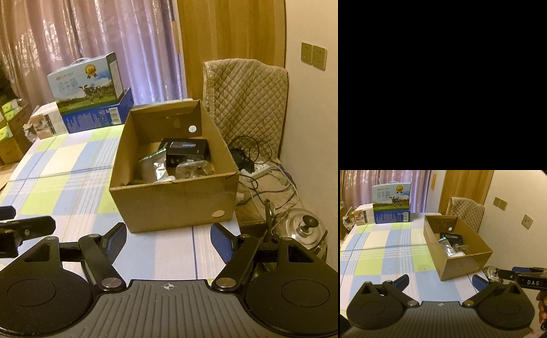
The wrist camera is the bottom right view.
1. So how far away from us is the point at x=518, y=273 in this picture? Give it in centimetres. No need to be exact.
13cm
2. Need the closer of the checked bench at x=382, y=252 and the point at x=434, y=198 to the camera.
The checked bench at x=382, y=252
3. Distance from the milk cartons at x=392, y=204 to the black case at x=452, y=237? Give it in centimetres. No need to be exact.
45cm
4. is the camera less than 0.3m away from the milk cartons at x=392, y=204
No
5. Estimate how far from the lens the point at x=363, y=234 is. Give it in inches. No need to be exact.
19in
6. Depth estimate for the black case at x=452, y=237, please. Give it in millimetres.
514mm
